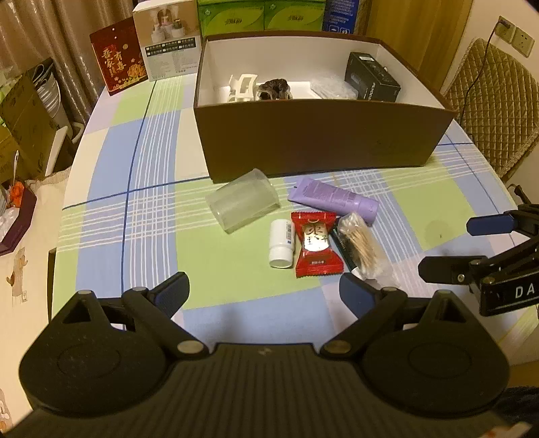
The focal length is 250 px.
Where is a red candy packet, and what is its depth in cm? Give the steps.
Position in the image: (316, 244)
Endpoints: (314, 212), (320, 275)
Size in the image = sqrt((320 - 314)^2 + (275 - 212)^2) = 63 px
Real size ≈ 6.7 cm
Distance = focal length * real size / size in the image = 250 * 6.7 / 63 = 26.6 cm
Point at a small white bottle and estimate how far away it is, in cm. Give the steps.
Position in the image: (281, 243)
Endpoints: (281, 219), (281, 268)
Size in the image = 268 - 219 = 49 px
Real size ≈ 5.0 cm
Distance = focal length * real size / size in the image = 250 * 5.0 / 49 = 25.5 cm
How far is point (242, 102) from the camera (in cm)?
21.3
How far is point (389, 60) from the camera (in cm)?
34.3
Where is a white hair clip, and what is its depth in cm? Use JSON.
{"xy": [243, 88], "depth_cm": 37.1}
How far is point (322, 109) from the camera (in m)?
0.231
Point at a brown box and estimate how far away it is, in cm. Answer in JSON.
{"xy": [320, 142], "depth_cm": 27.2}
